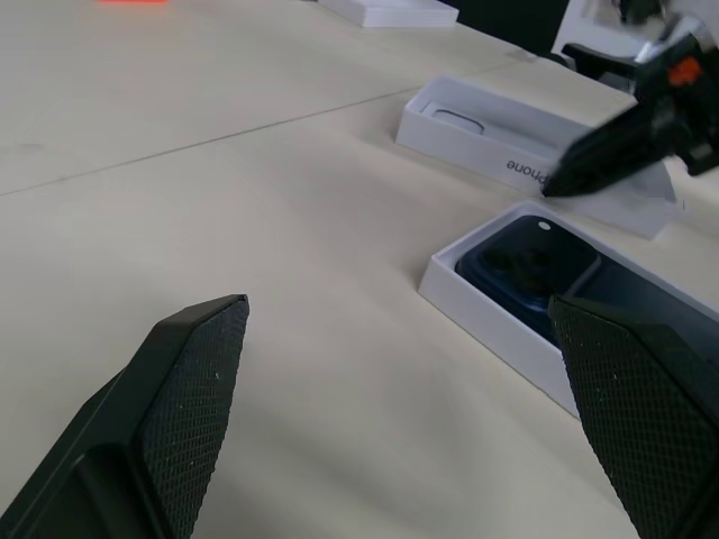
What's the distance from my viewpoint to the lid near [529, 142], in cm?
32.2
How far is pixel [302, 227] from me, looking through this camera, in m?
0.205
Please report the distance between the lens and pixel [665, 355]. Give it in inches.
2.7
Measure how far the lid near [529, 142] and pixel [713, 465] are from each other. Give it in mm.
302
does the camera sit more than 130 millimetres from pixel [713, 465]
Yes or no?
no
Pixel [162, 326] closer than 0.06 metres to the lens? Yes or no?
no
